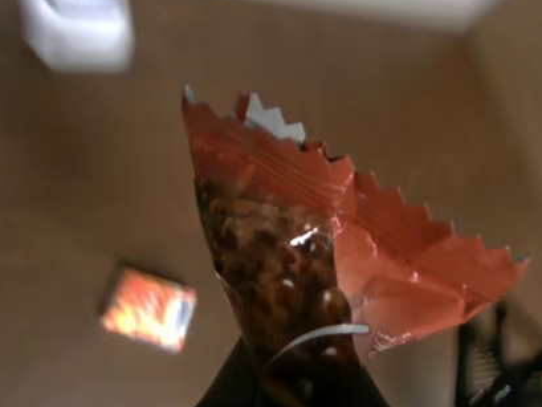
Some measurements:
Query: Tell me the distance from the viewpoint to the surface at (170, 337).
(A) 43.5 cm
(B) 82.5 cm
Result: A
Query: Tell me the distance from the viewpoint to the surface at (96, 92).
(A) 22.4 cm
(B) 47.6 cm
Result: B
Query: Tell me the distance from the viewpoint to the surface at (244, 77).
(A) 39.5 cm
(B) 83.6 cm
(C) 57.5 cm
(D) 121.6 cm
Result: C
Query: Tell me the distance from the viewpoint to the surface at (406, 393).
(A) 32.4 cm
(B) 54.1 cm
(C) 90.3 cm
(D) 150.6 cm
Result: B
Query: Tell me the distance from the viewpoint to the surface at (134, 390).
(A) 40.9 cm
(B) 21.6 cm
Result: A
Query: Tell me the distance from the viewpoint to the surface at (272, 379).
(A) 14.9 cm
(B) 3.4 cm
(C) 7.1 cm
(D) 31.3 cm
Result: C
